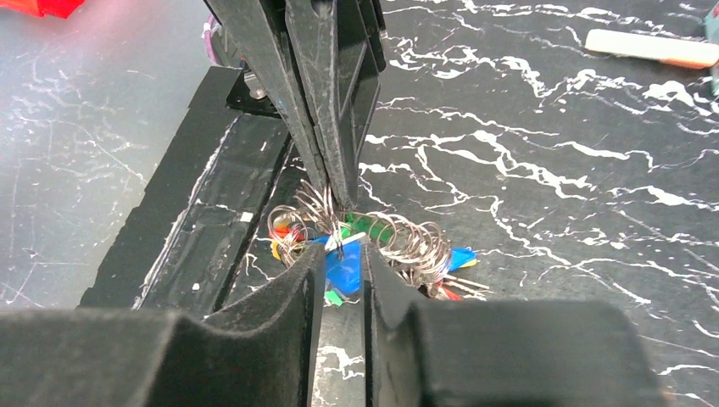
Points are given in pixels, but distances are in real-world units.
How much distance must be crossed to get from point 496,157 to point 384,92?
0.135m

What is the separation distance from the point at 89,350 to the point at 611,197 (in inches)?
14.97

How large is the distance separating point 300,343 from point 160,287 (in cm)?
29.3

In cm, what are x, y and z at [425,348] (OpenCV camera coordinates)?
(0.6, 1.2, 3.1)

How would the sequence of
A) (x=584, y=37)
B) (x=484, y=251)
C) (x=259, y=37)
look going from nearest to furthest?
(x=259, y=37) < (x=484, y=251) < (x=584, y=37)

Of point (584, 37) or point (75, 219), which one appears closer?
point (75, 219)

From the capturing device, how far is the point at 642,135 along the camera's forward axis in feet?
1.136

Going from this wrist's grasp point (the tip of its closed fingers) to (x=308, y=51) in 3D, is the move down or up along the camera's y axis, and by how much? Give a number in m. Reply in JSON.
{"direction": "up", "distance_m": 0.076}

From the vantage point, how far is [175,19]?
18.69 inches

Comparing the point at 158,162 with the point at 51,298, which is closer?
the point at 51,298

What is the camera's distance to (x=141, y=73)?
436mm

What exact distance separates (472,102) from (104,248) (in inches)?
15.11

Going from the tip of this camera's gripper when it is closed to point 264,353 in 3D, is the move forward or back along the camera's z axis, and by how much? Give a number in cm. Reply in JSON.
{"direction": "back", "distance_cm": 10.0}

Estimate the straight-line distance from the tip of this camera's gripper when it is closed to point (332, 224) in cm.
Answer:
1.5

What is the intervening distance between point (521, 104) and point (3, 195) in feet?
1.769

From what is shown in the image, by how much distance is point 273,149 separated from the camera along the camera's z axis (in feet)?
1.224

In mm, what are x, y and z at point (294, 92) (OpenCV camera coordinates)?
(-26, -45, 143)

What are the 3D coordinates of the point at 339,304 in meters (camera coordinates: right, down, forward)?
(-0.017, 0.079, 0.299)

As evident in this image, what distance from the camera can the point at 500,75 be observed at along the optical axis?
0.391 m

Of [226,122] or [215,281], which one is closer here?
[215,281]

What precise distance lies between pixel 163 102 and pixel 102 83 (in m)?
0.094

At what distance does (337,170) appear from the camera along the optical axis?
14.8 centimetres

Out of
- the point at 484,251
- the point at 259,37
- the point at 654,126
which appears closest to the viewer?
the point at 259,37

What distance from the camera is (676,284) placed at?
0.286m

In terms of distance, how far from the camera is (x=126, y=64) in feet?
1.457

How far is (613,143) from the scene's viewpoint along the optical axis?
0.344 m

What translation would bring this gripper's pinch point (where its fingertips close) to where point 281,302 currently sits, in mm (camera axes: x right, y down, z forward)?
(-10, 4, -66)
